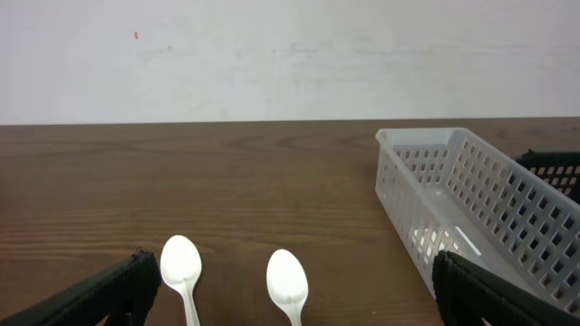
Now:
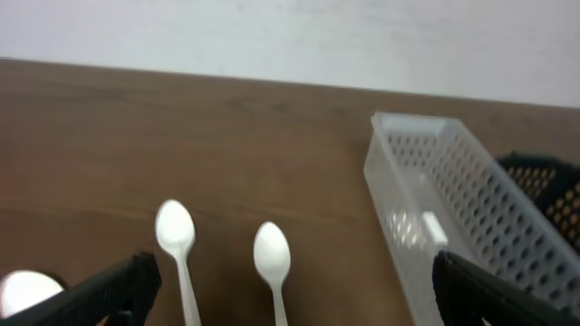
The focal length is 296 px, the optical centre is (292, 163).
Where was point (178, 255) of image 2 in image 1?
[183, 290]
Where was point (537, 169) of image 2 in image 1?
[561, 167]
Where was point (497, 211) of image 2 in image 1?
[528, 211]
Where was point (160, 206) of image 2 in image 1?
[166, 241]
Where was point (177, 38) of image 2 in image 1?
[180, 89]
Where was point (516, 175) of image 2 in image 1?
[539, 174]
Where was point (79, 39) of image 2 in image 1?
[90, 99]
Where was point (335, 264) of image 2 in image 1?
[358, 289]
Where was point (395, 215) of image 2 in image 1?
[416, 228]
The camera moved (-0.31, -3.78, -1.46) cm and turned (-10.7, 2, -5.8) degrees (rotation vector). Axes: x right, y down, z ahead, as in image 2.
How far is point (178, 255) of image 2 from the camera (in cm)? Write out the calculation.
Same point in image 1: (183, 290)
Lens distortion: small
Without the rotation = (183, 290) rotated by (10.7, -2, 5.8) degrees = (168, 219)
Parallax in y = 219 - 255 = -36 px
Pixels from centre = 219 - 163 = 56 px
Depth = (focal length × move down - pixels from centre × move ahead) / parallax = (296 × (-3.78) - 56 × (-1.46)) / (-36) = (-1118.88 - (-81.76)) / (-36) = -1037.12 / (-36) = 28.8 cm
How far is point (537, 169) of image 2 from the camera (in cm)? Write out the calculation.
Same point in image 1: (561, 167)
Lens distortion: small
Without the rotation = (561, 167) rotated by (10.7, -2, 5.8) degrees = (545, 138)
Parallax in y = 138 - 169 = -31 px
Pixels from centre = 138 - 163 = -25 px
Depth = (focal length × move down - pixels from centre × move ahead) / parallax = (296 × (-3.78) - (-25) × (-1.46)) / (-31) = (-1118.88 - 36.5) / (-31) = -1155.38 / (-31) = 37.3 cm
